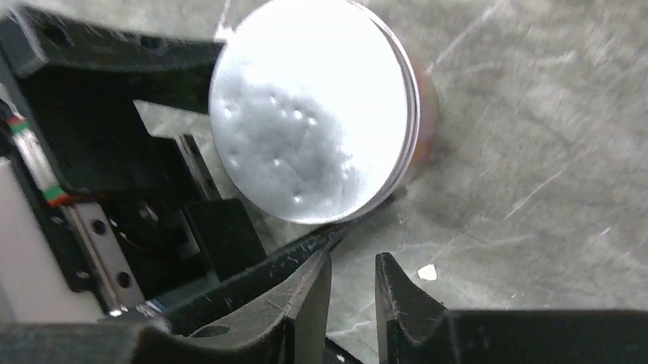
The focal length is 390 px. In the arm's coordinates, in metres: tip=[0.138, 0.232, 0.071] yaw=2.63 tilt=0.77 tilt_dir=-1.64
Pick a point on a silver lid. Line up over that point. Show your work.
Silver lid: at (309, 111)
Going straight down, the gripper lands at: (402, 225)
Error right in the image ≈ -0.013 m
Error up in the image ≈ 0.056 m
Image right, in the arm's axes = (cos(yaw), sin(yaw)) = (cos(2.63), sin(2.63)) = (-0.872, 0.490)
Image up, in the arm's axes = (-sin(yaw), cos(yaw)) = (-0.490, -0.872)
Move = error right × image right + error up × image up = -0.013 × (-0.872, 0.490) + 0.056 × (-0.490, -0.872) = (-0.016, -0.055) m
Target = tip + move = (0.138, 0.232) + (-0.016, -0.055) = (0.122, 0.177) m
Distance to move = √((-0.016)² + (-0.055)²) = 0.057 m
Lined up already (within 0.02 m)? 0.057 ≥ 0.02, so no
